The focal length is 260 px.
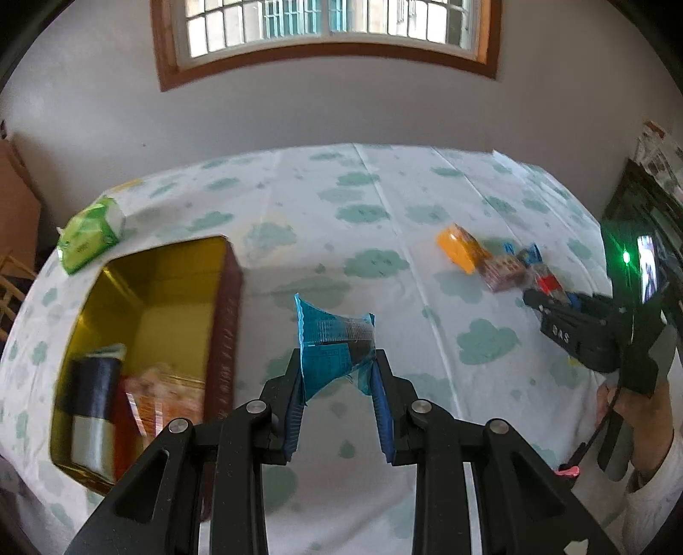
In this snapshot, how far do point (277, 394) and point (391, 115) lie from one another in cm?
123.0

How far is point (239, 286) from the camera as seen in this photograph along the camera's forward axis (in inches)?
9.52

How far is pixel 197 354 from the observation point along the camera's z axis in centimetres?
20.6

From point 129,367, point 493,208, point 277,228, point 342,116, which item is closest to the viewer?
point 129,367

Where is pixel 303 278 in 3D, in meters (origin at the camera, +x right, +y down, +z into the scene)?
(-0.036, -0.011, 0.261)

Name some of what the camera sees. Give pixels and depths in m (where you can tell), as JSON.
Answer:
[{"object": "green packet", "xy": [90, 238]}, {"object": "open brown toffee tin", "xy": [226, 323], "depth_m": 0.194}, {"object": "blue snack wrapper", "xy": [334, 346], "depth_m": 0.103}]

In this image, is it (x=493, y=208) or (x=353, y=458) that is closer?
(x=353, y=458)

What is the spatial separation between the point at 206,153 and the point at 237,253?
1.099m

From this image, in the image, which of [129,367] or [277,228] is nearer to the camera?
[129,367]

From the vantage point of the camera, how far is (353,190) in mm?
375

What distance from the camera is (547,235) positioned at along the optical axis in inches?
12.59

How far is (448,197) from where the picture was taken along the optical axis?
0.368 m

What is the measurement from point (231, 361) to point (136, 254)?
16.9 centimetres

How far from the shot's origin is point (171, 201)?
38.7cm

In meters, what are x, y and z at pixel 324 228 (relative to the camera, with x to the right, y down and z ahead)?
(-0.019, -0.076, 0.313)

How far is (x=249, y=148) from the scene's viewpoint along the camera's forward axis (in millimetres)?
1048

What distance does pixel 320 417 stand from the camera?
176 mm

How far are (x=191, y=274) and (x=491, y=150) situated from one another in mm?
1442
